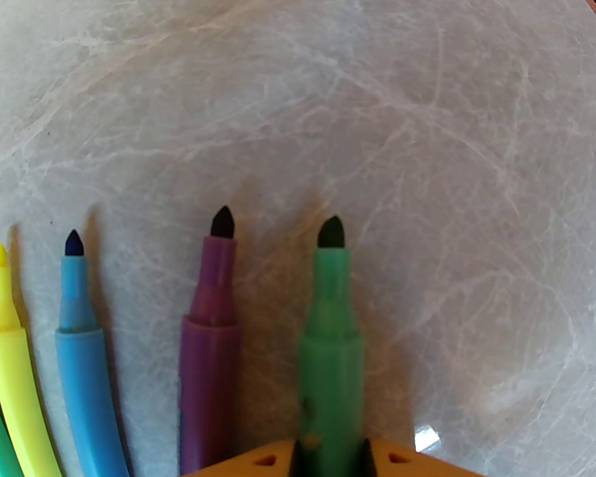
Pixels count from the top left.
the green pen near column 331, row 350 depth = 77 mm
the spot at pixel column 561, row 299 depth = 90 mm
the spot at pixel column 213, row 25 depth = 95 mm
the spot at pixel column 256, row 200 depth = 92 mm
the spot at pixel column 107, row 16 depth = 97 mm
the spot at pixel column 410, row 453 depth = 74 mm
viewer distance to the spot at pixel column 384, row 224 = 92 mm
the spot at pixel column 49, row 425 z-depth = 90 mm
